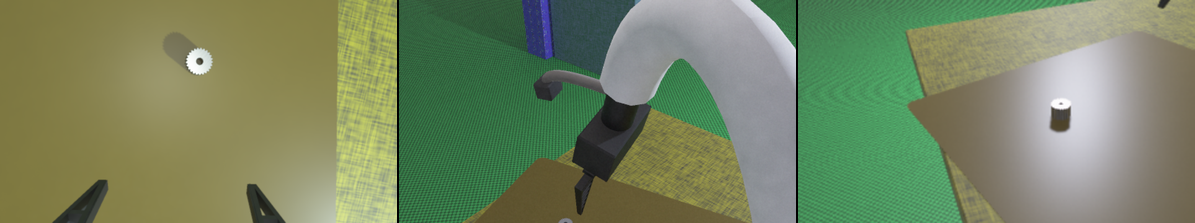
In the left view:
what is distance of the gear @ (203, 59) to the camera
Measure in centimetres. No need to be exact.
30 centimetres
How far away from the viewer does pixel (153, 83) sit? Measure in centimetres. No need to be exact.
31 centimetres
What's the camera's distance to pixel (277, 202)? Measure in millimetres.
342 millimetres
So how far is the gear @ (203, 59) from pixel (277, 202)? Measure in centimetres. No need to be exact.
18 centimetres
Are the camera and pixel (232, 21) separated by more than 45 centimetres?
no
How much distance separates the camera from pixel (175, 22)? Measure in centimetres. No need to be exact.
31 centimetres
